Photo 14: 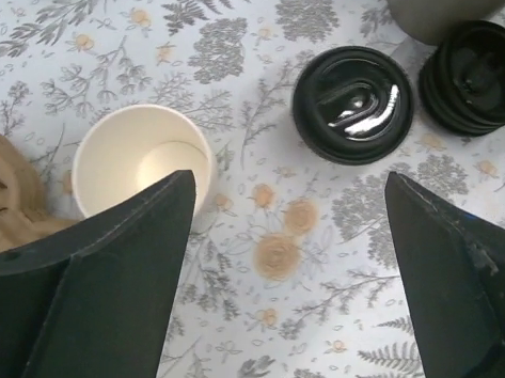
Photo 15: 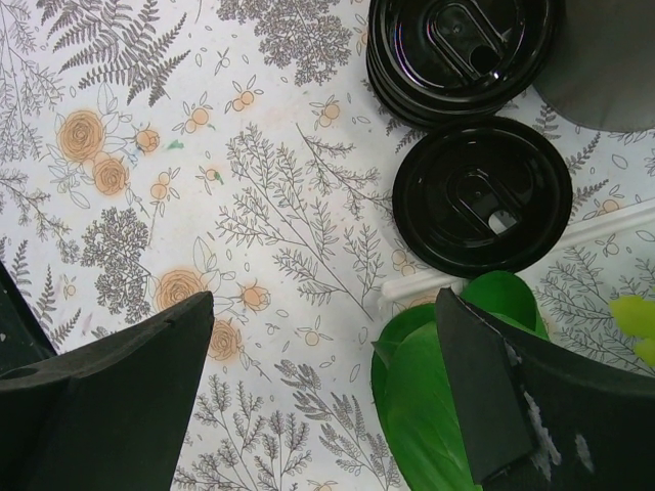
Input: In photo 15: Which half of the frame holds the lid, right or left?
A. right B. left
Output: A
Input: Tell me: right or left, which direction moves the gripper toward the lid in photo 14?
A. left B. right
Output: B
